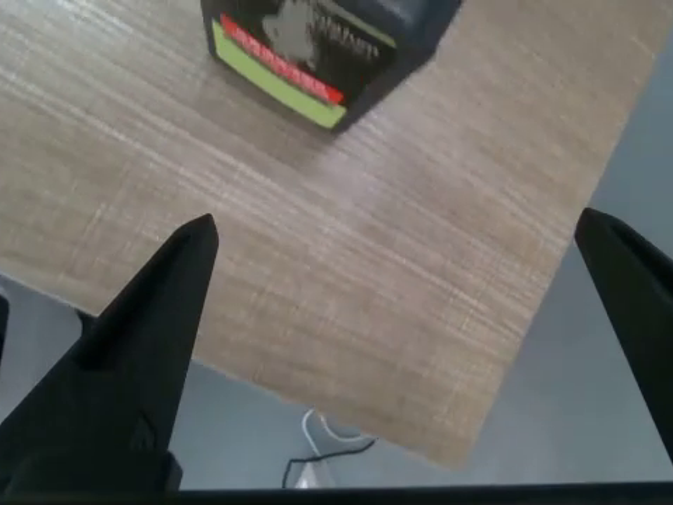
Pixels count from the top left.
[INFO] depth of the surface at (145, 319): 0.087 metres
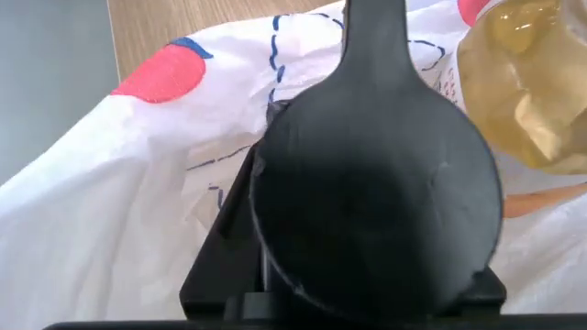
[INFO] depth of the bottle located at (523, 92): 0.073 metres
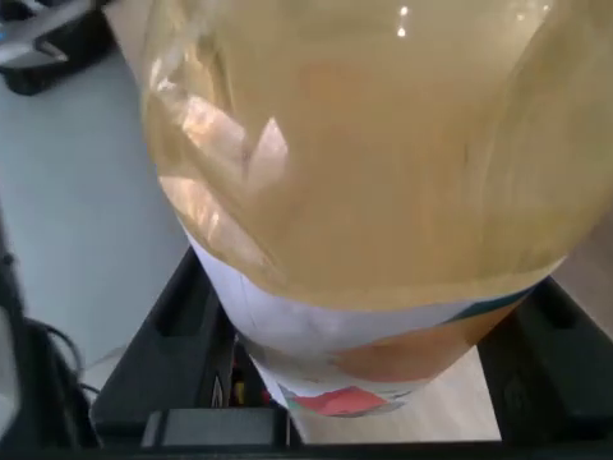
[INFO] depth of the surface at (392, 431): 0.332 metres
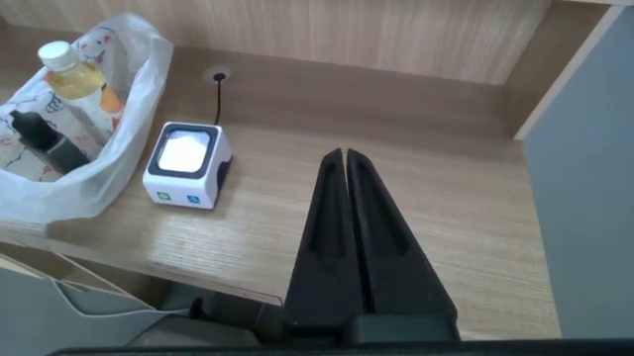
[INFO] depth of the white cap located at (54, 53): 0.409 metres
